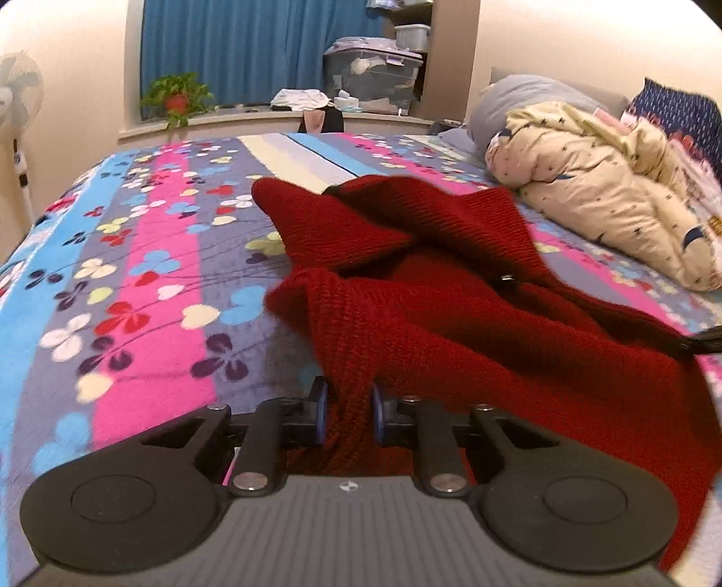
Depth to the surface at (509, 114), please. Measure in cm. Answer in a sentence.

Looking through the camera, the surface at (509, 114) is about 76.5cm away.

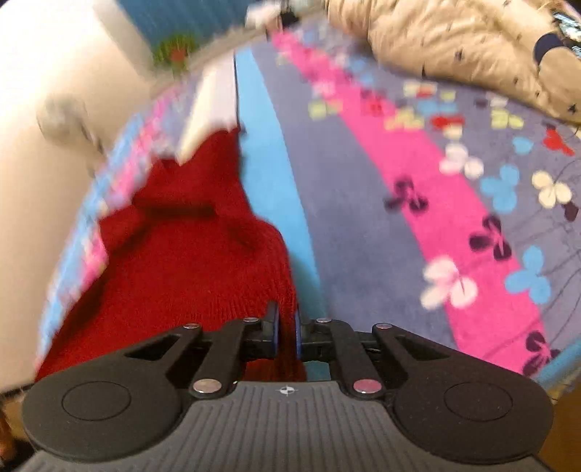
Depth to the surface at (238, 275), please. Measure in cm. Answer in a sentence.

Looking through the camera, the surface at (238, 275) is about 32.5cm away.

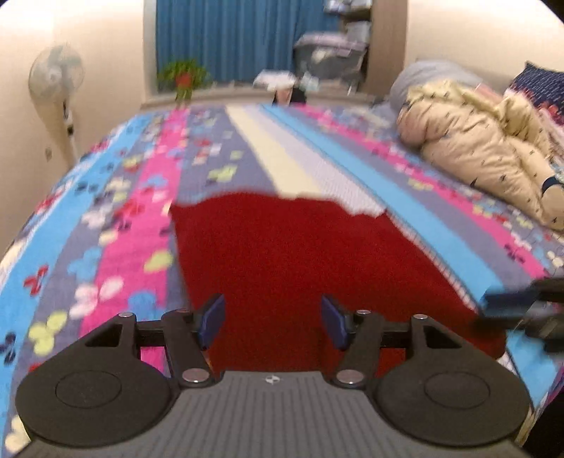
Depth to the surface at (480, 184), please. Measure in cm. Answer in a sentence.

Looking through the camera, the surface at (480, 184) is about 65.0cm away.

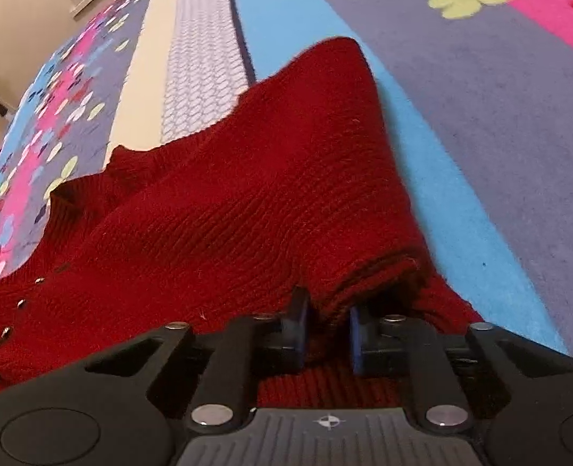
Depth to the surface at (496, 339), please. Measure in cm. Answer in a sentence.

Looking through the camera, the surface at (496, 339) is about 7.8cm away.

